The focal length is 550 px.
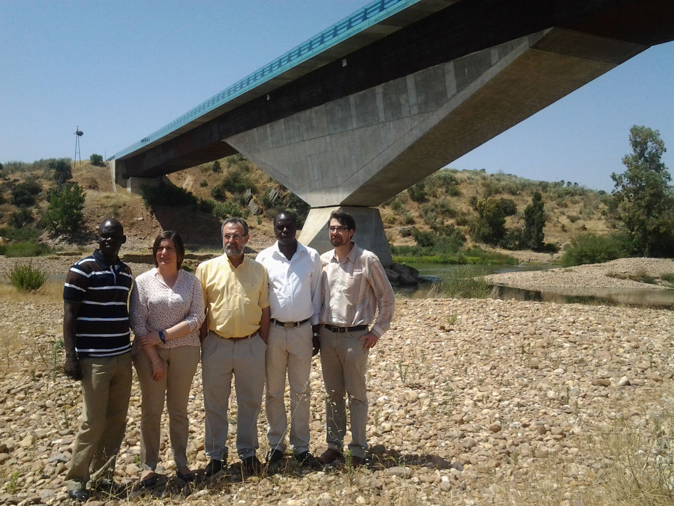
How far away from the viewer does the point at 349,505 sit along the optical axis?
3.58 metres

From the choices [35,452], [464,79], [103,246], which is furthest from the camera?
[464,79]

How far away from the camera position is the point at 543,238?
46.7 metres

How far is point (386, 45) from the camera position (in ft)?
59.2

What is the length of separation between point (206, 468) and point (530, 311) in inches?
299

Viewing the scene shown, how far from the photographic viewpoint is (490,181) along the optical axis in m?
66.5

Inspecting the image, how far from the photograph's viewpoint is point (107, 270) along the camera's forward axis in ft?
12.4

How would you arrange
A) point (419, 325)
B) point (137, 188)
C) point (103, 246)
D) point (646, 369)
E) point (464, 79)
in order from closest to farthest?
point (103, 246)
point (646, 369)
point (419, 325)
point (464, 79)
point (137, 188)

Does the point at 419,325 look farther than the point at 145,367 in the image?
Yes

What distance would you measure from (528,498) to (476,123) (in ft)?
49.1

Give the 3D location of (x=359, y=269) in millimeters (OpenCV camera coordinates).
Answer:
(180, 133, 4363)

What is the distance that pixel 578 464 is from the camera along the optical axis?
3.96m

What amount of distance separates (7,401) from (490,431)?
4.90m

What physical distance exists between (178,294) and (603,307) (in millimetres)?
9936

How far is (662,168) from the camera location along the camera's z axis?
123ft

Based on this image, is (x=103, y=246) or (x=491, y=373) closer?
(x=103, y=246)

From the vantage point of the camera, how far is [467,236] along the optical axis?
49.7 meters

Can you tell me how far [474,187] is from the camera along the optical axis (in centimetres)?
6394

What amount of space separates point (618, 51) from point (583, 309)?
7.52m

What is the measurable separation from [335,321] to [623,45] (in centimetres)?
1338

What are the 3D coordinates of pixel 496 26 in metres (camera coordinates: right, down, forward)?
(4.17, -5.91, 14.42)

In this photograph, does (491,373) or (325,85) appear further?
(325,85)

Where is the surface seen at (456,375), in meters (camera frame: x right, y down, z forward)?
(1.42, 1.45, 6.55)
